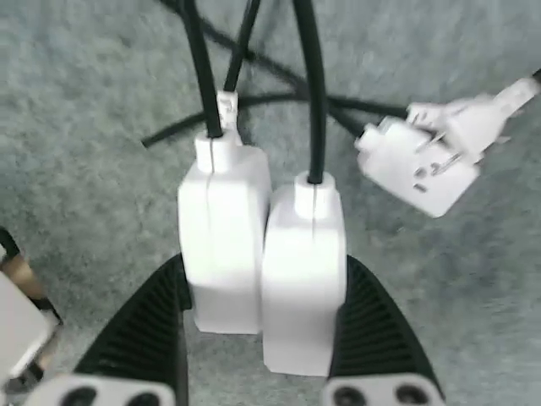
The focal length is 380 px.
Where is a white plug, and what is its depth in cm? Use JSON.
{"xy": [224, 190], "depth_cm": 10.2}
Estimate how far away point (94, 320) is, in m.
0.244
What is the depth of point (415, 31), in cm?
16.9
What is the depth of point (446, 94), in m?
0.181
